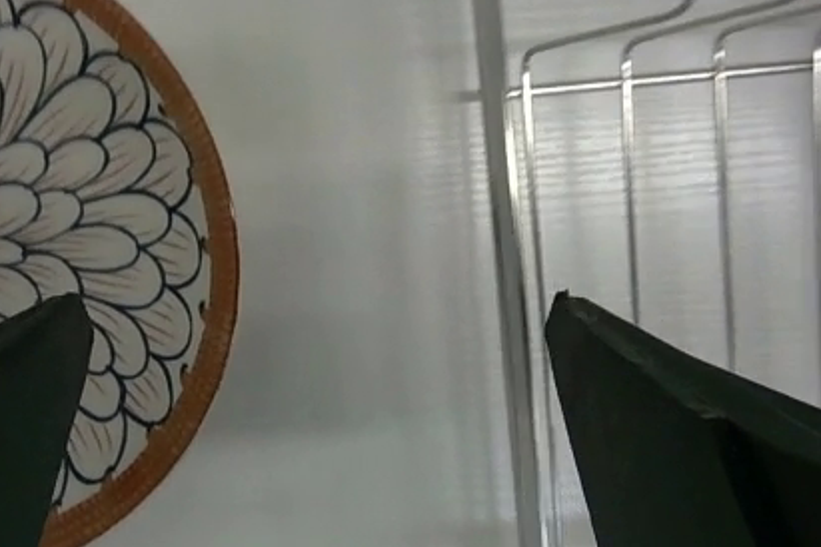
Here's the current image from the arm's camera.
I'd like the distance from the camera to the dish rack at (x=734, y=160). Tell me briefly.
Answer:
From the lens, the dish rack at (x=734, y=160) is about 26.6 centimeters away.
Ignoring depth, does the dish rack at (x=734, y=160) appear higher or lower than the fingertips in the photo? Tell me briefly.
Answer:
The dish rack at (x=734, y=160) is higher in the photo.
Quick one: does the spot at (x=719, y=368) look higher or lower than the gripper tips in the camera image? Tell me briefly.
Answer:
In the camera image, the spot at (x=719, y=368) appears lower than the gripper tips.
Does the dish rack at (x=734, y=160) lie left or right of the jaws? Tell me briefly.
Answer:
To center on the dish rack at (x=734, y=160), the arm must translate right.
